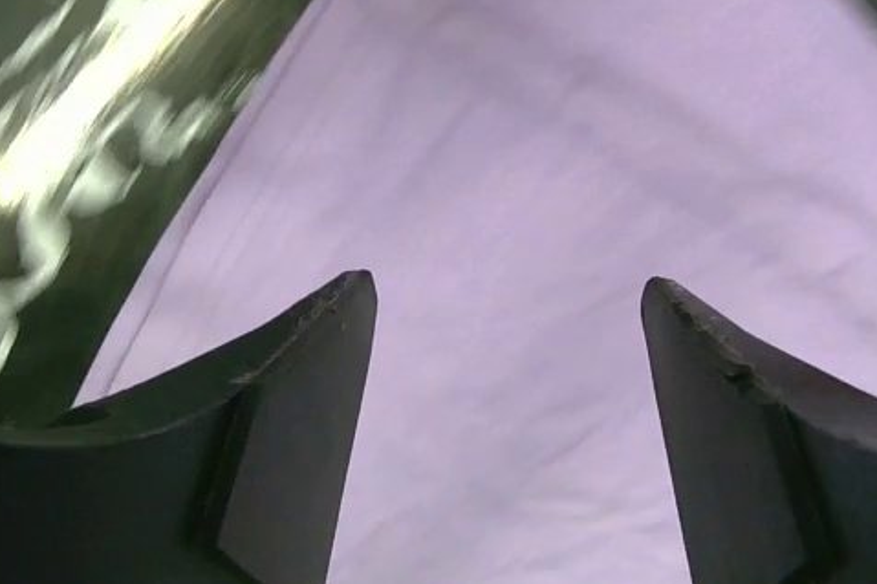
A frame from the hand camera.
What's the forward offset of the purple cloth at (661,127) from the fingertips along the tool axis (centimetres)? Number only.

12.4

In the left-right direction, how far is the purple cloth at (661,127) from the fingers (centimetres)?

5.8 right

